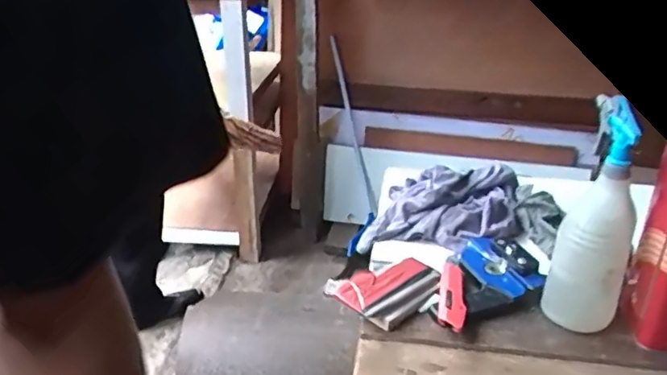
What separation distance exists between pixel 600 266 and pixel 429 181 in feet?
1.191

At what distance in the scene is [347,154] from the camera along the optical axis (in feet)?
8.818

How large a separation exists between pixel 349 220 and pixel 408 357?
2023mm

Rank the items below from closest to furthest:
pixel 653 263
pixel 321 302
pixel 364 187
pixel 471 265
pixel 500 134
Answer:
pixel 653 263, pixel 471 265, pixel 321 302, pixel 500 134, pixel 364 187

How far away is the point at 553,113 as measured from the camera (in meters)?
2.414

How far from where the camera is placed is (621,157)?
66.2 centimetres

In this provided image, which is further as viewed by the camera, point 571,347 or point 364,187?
point 364,187

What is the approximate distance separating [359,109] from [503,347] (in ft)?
6.734

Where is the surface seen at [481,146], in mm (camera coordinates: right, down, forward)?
(633, -178, 2419)

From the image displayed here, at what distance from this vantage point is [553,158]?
2301 mm

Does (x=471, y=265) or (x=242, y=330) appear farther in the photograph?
(x=242, y=330)

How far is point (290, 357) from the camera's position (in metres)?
1.492

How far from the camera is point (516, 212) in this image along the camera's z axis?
964mm

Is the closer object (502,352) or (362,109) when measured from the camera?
(502,352)

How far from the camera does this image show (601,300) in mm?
681

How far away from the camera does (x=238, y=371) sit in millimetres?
1490

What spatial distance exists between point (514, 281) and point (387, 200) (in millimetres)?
326

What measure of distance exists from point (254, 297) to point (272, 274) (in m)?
0.809

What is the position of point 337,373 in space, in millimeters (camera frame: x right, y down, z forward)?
(11, 477, 1445)

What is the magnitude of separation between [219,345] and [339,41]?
1.646 m

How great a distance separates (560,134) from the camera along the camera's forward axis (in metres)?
2.286

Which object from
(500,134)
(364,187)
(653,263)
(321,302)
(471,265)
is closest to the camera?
(653,263)

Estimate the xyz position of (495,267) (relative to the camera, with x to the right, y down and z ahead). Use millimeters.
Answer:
(228, 113, 796)
